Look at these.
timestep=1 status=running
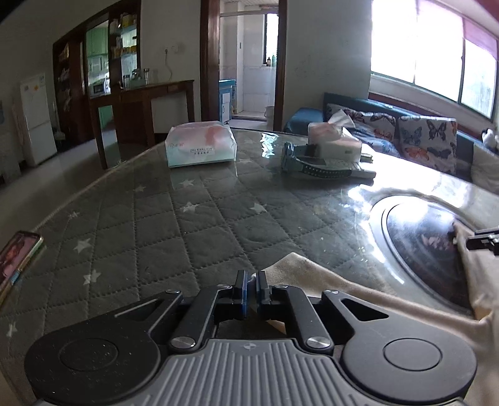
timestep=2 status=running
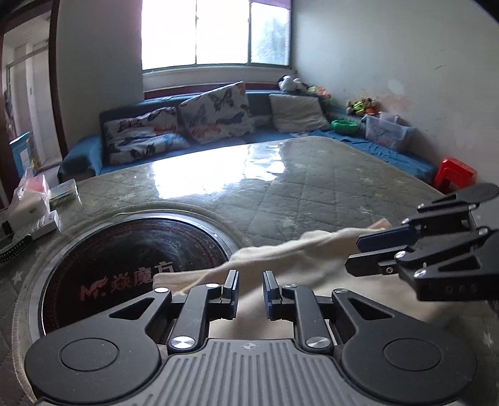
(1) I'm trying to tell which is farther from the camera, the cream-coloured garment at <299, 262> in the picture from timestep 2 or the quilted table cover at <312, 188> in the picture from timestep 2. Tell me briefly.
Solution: The quilted table cover is further.
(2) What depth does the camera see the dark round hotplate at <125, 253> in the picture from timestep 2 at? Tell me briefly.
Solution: The dark round hotplate at <125, 253> in the picture from timestep 2 sits about 26 cm away.
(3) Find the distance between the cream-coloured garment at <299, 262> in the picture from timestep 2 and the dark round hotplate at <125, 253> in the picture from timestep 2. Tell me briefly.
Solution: That's roughly 21 cm.
